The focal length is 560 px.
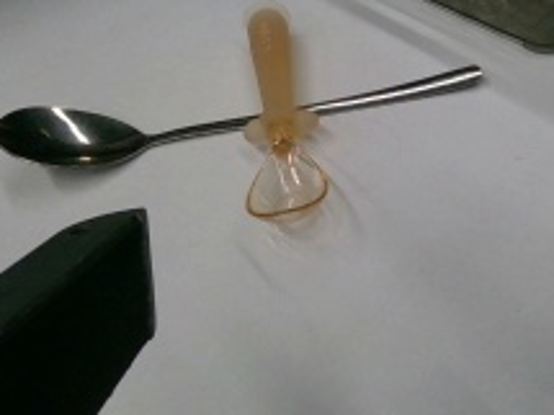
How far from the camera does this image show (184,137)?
0.227m

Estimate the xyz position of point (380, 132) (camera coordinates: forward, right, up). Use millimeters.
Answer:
(205, 39, 28)

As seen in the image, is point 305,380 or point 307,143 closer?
point 305,380

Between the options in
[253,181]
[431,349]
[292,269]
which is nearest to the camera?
[431,349]

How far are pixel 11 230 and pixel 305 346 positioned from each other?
0.120m

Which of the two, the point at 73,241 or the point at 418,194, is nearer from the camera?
the point at 73,241

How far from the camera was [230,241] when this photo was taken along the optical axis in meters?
0.187

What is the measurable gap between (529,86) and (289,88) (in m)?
0.094

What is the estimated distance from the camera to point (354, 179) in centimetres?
19.3

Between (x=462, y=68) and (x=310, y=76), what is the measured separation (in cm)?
6.4

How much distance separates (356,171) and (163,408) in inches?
3.77

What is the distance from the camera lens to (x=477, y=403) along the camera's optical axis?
0.440ft

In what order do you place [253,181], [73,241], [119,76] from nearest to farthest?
1. [73,241]
2. [253,181]
3. [119,76]

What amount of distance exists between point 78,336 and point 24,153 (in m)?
0.156

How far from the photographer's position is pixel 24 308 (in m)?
0.067

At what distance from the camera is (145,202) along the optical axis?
0.208 meters

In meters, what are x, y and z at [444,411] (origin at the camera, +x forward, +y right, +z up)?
(0.135, 0.041, -0.050)

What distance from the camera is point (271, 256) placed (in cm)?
18.0

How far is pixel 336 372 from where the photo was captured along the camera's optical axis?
0.489 ft

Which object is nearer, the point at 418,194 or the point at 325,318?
the point at 325,318

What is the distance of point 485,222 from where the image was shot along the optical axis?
16.8cm

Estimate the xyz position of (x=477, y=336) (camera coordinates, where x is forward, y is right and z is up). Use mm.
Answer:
(145, 54, -35)

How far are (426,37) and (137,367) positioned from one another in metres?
0.174
